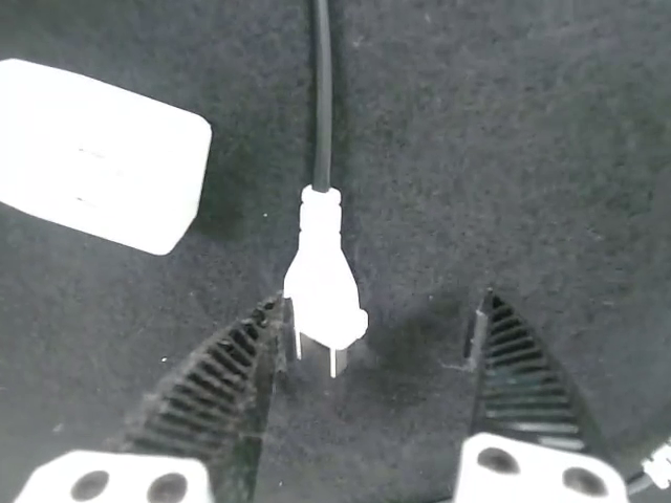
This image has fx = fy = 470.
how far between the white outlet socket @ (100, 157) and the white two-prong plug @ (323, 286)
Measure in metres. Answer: about 0.059 m
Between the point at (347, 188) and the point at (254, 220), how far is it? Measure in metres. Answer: about 0.027 m
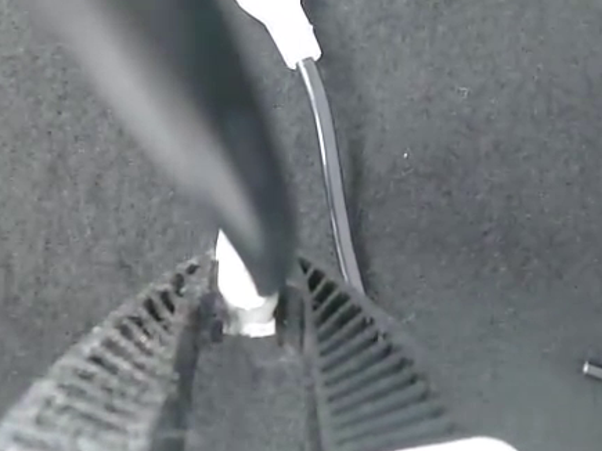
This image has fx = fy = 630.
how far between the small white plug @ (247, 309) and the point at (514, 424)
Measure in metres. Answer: about 0.101 m
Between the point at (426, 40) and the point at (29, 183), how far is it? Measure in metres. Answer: about 0.120 m
